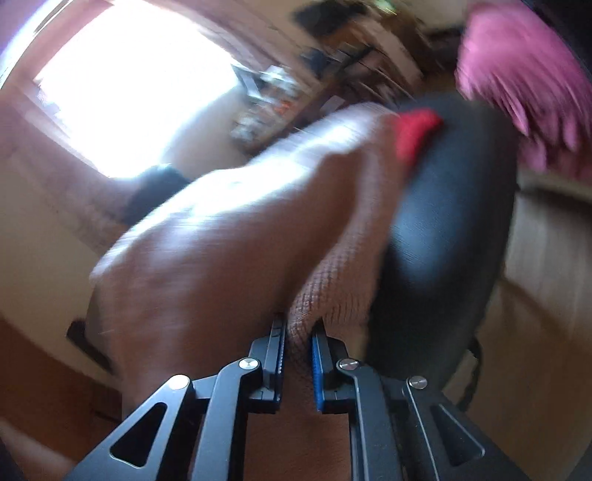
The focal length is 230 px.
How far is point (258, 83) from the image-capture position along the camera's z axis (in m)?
1.19

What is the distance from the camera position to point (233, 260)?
11.5cm

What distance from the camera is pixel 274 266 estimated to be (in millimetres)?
122

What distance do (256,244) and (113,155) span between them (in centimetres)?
134.7

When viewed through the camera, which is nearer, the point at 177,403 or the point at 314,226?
the point at 177,403

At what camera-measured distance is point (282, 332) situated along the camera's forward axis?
9.9cm

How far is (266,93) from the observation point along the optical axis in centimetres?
119.8

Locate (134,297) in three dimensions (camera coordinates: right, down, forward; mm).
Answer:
(-103, 25, 118)

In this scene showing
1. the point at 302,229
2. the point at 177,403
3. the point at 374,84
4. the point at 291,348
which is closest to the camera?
the point at 177,403

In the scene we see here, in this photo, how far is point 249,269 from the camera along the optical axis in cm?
11.7

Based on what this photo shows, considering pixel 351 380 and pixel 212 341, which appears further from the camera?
pixel 212 341

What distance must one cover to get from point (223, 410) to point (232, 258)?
0.08 metres

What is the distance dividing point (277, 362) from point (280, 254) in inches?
2.35

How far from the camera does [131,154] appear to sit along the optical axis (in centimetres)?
93.4

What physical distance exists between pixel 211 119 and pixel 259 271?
5.201ft

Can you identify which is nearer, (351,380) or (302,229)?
(351,380)

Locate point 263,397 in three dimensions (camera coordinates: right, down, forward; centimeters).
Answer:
(-1.1, 4.6, 6.5)

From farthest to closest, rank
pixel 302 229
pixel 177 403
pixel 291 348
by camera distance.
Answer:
pixel 302 229 → pixel 291 348 → pixel 177 403

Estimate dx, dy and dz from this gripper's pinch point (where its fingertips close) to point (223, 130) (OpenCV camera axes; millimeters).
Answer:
(-494, -921, 1201)

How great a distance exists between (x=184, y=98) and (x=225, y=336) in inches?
65.06

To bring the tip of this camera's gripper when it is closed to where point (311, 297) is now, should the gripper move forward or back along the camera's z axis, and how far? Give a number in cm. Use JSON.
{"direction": "back", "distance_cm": 2.1}

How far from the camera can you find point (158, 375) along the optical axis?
107mm

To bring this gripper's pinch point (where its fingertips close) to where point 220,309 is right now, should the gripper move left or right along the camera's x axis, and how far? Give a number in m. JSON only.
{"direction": "left", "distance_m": 0.040}

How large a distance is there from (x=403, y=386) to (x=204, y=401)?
0.07 meters

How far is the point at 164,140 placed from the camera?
1076 millimetres

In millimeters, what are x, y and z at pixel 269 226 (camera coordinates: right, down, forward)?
(-14, -17, 121)

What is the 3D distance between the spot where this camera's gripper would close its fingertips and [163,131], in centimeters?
147.9
